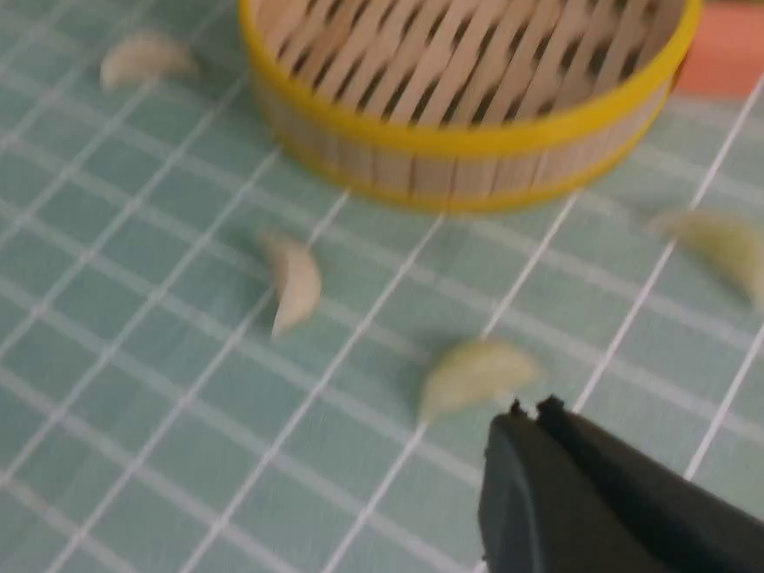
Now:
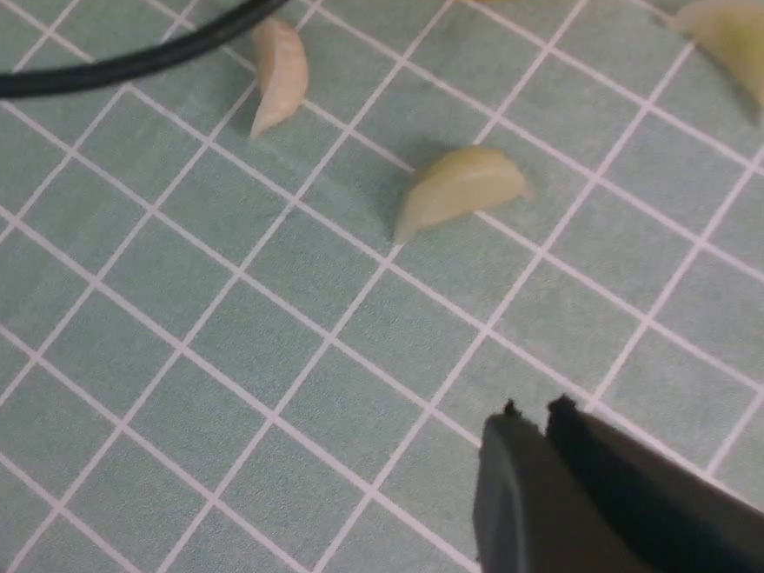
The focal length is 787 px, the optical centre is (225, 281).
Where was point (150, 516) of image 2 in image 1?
out of view
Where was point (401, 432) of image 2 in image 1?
out of view
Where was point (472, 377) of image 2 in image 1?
hidden
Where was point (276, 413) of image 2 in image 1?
out of view
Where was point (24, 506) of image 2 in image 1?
out of view
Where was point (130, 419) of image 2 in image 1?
out of view
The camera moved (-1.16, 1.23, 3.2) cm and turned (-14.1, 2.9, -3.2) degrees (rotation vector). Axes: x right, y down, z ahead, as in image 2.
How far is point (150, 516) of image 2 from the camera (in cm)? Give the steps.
Match in image 1: out of view, so can't triangulate
Estimated depth: about 31.6 cm
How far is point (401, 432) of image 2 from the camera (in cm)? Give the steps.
Match in image 1: out of view, so can't triangulate
Estimated depth: about 31.4 cm
